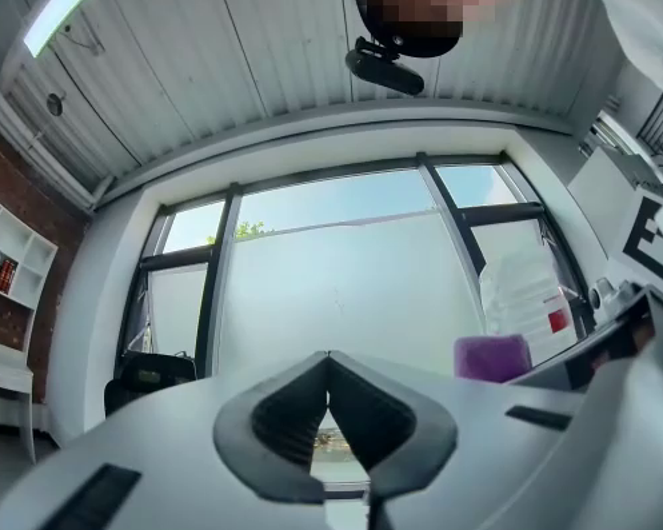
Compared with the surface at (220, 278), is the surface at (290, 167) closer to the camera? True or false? False.
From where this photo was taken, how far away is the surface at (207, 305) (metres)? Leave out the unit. 1.16
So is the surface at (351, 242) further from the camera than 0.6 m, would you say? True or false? True.
